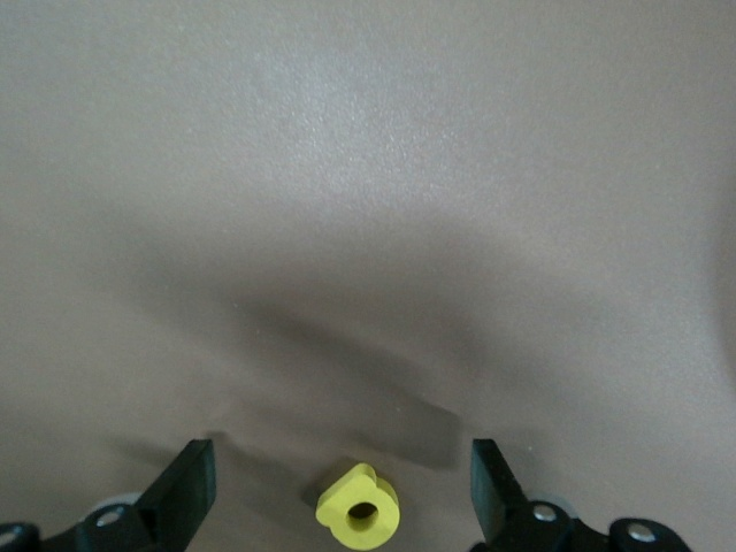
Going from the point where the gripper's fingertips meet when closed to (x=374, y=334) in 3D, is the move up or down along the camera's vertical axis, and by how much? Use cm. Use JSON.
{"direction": "up", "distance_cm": 4.4}

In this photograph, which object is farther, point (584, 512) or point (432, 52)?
point (584, 512)

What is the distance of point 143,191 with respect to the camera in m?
0.14

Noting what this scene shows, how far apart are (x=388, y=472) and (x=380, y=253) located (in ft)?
0.26

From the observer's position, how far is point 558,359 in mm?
152

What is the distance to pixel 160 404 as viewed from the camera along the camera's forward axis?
0.501 feet

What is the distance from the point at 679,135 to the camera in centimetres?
14.2

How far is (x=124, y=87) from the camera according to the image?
0.14 metres

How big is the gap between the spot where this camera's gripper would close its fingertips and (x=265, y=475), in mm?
29

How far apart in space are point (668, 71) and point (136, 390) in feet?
0.67

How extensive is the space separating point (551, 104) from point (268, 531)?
176 mm

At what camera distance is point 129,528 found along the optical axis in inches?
3.95

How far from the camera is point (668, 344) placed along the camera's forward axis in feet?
0.50

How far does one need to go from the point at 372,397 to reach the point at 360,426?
0.01 meters

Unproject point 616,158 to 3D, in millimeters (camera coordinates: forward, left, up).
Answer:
(143, -79, 40)

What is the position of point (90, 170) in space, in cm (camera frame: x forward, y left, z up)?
(14.1, 9.0, 3.5)

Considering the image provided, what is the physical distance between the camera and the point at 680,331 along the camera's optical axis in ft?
0.50

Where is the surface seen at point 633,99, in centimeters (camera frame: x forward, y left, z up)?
(14.0, -8.3, 5.8)

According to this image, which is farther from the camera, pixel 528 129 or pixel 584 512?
pixel 584 512

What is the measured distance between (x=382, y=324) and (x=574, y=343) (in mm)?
66

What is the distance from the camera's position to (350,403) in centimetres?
15.4

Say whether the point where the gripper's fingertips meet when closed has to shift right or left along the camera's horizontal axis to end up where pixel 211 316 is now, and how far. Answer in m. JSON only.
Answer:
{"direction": "left", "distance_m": 0.043}

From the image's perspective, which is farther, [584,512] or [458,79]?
[584,512]

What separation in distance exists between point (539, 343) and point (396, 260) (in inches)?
2.24

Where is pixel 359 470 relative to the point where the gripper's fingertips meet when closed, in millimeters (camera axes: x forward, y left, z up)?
(-11, -6, -3)
